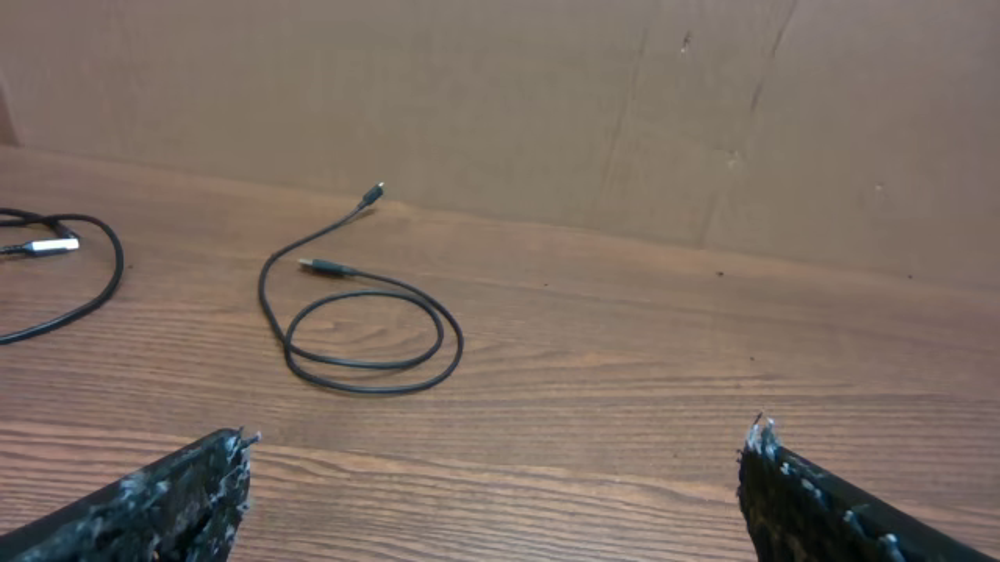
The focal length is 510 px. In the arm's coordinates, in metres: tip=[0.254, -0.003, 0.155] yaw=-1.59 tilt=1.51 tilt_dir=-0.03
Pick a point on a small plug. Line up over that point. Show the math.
Small plug: pixel (317, 266)
Where the gripper would land: below the picture
Gap right in the picture: about -0.134 m
Gap up in the picture: about 0.326 m
Picture right, in the arm's axes = (cos(yaw), sin(yaw)) = (cos(-1.59), sin(-1.59)) = (-0.019, -1.000)
Picture up, in the arm's axes = (-sin(yaw), cos(yaw)) = (1.000, -0.019)
Move = gap right * picture right + gap up * picture up = -0.134 * (-0.019, -1.000) + 0.326 * (1.000, -0.019) = (0.329, 0.128) m
Target = tip + move = (0.254, -0.003) + (0.329, 0.128) = (0.583, 0.125) m
Length of the move = sqrt(0.329^2 + 0.128^2) = 0.353 m
Lined up to begin with (within 0.02 m)? 0.353 >= 0.02, so no
